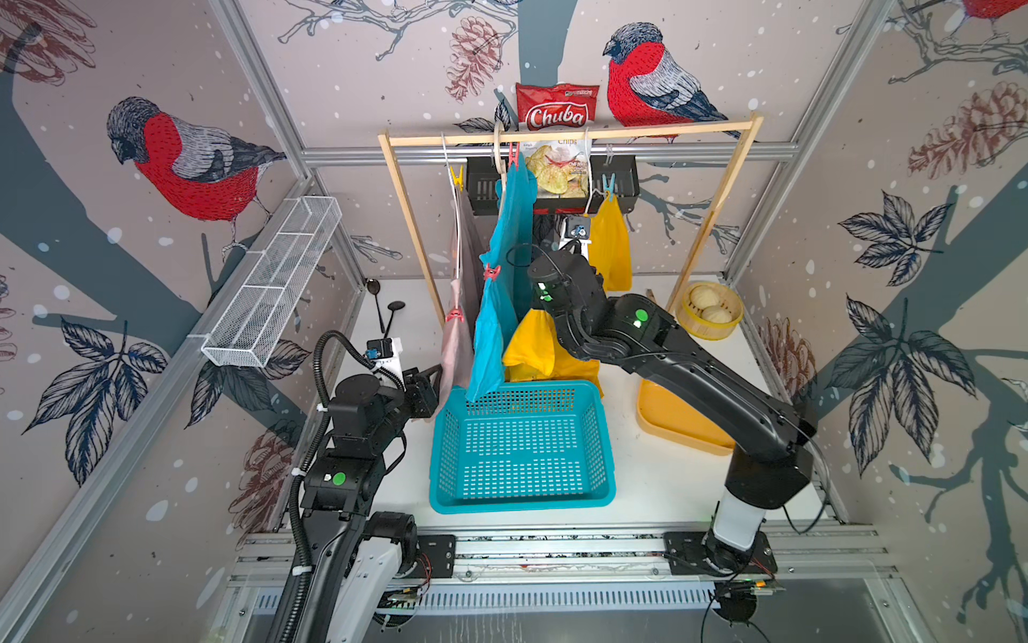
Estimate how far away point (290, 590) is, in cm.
42.4
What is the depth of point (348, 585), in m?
0.56
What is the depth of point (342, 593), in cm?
55.1
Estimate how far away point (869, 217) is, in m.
0.77
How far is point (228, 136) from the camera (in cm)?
75.0
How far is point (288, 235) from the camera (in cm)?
86.4
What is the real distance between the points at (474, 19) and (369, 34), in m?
0.21
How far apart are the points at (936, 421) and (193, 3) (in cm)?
146.1
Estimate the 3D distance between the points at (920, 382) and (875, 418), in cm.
12.6
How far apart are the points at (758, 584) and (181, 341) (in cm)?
108.8
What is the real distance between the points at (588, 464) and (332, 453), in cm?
52.6
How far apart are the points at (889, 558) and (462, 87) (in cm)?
129.3
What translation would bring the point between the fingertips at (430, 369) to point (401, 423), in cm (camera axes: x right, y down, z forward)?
-1.3, 6.3, -12.8
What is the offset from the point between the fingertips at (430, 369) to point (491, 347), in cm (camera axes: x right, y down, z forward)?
12.2, -4.9, -8.6
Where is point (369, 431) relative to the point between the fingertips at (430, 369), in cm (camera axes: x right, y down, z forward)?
-3.2, 5.2, -20.3
